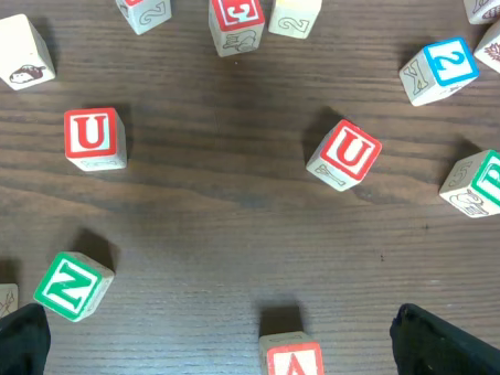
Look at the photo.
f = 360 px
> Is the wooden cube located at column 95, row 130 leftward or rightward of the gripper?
left
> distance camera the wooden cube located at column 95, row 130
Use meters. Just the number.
0.211
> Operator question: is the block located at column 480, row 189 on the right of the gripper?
yes
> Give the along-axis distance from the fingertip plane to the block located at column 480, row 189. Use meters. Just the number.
0.126
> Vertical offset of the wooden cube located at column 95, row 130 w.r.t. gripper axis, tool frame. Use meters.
0.016 up
